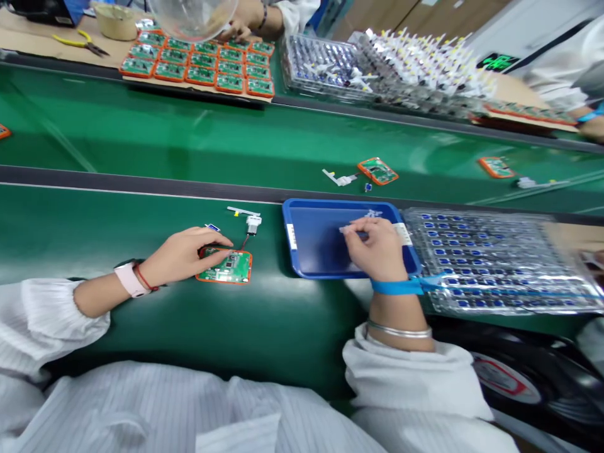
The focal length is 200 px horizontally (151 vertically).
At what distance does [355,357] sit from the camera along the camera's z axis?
0.954ft

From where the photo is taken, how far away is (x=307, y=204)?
36.5cm

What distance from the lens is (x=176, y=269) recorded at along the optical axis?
192mm

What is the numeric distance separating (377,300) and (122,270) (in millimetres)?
325

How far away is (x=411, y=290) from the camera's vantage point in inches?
12.11

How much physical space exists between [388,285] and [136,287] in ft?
0.995

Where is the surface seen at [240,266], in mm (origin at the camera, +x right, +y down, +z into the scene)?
(-83, 77, 273)

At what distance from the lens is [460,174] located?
175.8cm

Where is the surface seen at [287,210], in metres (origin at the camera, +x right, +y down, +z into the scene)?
(-0.024, -0.035, 0.331)

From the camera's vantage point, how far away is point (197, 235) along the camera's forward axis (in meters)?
0.215

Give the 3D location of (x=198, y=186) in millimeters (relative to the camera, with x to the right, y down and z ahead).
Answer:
(-152, -83, 271)

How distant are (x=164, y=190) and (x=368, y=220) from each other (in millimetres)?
323

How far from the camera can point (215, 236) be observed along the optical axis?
0.771ft

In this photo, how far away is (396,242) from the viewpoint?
1.054 feet

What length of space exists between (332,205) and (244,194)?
15.8cm

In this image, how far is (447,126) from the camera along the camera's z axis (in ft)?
2.520
